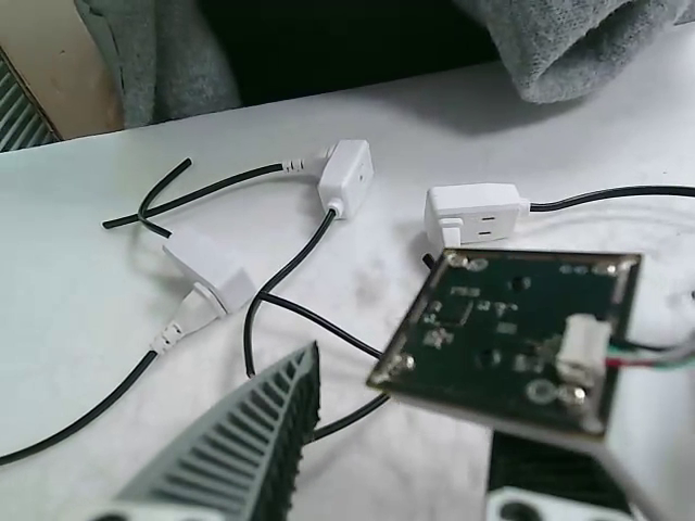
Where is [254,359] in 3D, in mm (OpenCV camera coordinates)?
(-41, 50, 238)

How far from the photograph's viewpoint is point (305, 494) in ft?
0.65

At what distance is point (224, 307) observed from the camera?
0.827ft

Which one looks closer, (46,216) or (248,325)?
(248,325)

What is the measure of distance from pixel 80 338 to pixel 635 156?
1.101 feet

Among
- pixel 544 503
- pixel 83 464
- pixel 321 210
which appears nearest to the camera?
pixel 544 503

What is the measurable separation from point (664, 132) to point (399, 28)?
0.695 ft

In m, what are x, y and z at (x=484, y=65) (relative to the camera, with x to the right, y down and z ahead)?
(0.115, -0.151, 0.391)

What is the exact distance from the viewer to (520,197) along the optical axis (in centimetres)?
28.7

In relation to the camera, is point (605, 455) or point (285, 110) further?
point (285, 110)

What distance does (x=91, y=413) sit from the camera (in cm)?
23.1

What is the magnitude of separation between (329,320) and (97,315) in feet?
0.44

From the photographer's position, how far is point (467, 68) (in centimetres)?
39.0

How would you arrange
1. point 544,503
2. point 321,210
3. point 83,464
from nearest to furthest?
point 544,503
point 83,464
point 321,210

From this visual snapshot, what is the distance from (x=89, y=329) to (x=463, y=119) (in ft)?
0.89

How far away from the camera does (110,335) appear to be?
10.45 inches

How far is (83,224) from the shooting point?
1.078ft

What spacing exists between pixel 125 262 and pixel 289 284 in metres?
0.11

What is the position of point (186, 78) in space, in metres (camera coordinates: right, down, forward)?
(-0.131, -0.152, 0.423)

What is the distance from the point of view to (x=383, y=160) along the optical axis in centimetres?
32.8

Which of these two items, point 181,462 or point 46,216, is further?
point 46,216

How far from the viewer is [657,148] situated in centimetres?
29.8

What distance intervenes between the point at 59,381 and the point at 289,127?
0.748ft
